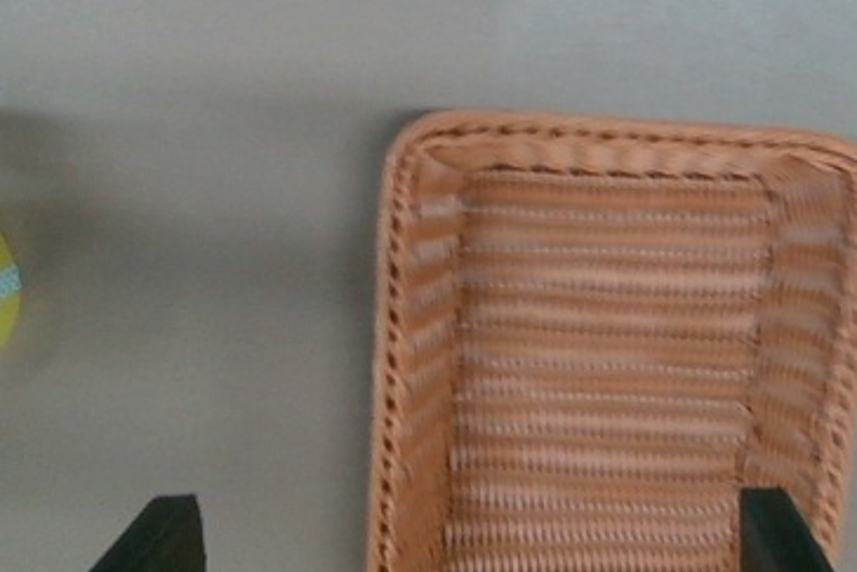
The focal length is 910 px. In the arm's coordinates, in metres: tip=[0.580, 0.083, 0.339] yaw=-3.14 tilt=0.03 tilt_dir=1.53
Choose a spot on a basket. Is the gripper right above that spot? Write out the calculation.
Basket: pixel (855, 316)
Where the gripper would land: (507, 193)
Gap right in the picture: about 0.174 m
Gap up in the picture: about -0.056 m
Picture right, in the arm's axes = (cos(yaw), sin(yaw)) = (cos(-3.14), sin(-3.14)) = (-1.000, -0.002)
Picture up, in the arm's axes = (-sin(yaw), cos(yaw)) = (0.002, -1.000)
Move = gap right * picture right + gap up * picture up = 0.174 * (-1.000, -0.002) + (-0.056) * (0.002, -1.000) = (-0.174, 0.056) m
New position = tip + move = (0.580, 0.083) + (-0.174, 0.056) = (0.406, 0.139) m
Distance to move = sqrt((-0.174)^2 + 0.056^2) = 0.183 m
Lined up (within 0.02 m)? 0.183 >= 0.02, so no
